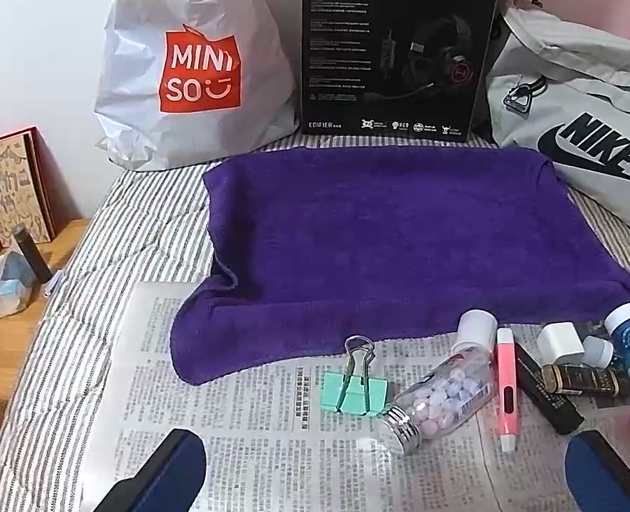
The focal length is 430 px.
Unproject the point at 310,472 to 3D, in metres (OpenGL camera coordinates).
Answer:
(-0.006, -0.128, -0.235)

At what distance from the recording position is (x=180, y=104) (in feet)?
1.363

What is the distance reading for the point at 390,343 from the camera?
12.03 inches

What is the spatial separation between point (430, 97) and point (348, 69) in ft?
0.338

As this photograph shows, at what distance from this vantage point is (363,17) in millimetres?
418

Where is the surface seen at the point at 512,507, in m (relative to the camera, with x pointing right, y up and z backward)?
(0.112, -0.147, -0.200)

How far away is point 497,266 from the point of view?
350 millimetres

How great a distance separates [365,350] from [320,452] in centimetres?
8.5

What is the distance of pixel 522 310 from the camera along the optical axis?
29.6 centimetres

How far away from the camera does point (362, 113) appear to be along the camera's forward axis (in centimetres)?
50.4

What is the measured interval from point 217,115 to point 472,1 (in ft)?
0.978

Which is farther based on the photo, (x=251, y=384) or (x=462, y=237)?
(x=462, y=237)

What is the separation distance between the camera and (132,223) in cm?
42.7

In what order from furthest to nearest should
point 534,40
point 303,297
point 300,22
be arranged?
point 300,22 > point 534,40 > point 303,297

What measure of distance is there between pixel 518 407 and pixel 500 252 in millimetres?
153

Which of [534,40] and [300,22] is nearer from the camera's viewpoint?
[534,40]

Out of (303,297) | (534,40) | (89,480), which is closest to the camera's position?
(89,480)

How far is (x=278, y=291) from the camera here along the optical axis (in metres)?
0.342

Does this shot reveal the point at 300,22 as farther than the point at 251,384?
Yes

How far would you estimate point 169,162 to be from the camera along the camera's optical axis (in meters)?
0.480

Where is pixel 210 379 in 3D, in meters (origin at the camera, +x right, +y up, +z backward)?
(-0.076, -0.084, -0.289)

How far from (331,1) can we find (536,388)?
42.1 cm

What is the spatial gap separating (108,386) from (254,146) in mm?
319
